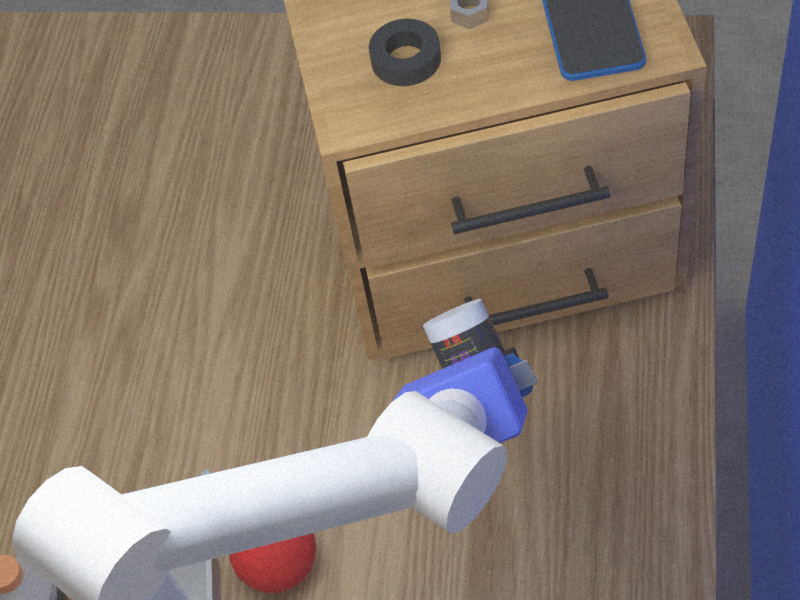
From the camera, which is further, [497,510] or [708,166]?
[708,166]

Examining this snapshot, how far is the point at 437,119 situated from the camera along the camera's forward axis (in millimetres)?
1267

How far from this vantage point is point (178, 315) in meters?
1.581

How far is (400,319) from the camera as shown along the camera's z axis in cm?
145.8

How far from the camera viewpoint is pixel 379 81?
129.7 cm

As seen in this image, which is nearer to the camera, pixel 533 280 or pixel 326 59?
pixel 326 59

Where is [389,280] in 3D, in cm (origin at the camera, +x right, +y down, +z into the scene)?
(-1.0, -1.8, 140.1)

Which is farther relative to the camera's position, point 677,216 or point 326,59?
point 677,216

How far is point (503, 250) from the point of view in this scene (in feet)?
4.596

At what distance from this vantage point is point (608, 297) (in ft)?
4.716

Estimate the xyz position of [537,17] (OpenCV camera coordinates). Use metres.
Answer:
(0.120, -0.247, 1.319)

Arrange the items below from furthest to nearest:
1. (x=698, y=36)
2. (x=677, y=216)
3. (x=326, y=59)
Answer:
(x=698, y=36) > (x=677, y=216) > (x=326, y=59)

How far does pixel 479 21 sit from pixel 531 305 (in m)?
0.281

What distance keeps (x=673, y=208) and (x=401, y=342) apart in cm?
29.6

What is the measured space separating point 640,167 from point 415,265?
22.3 cm

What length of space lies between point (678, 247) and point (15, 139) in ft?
2.543

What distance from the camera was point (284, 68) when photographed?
1761 millimetres

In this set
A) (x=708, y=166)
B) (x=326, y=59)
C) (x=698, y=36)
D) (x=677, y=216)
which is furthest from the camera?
(x=698, y=36)

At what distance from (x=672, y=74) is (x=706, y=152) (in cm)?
37.5

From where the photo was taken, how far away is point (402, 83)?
1288mm

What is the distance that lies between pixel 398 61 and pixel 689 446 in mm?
465

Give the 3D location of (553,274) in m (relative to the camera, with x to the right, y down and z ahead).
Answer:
(0.147, -0.024, 1.450)

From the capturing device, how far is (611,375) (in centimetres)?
148.6
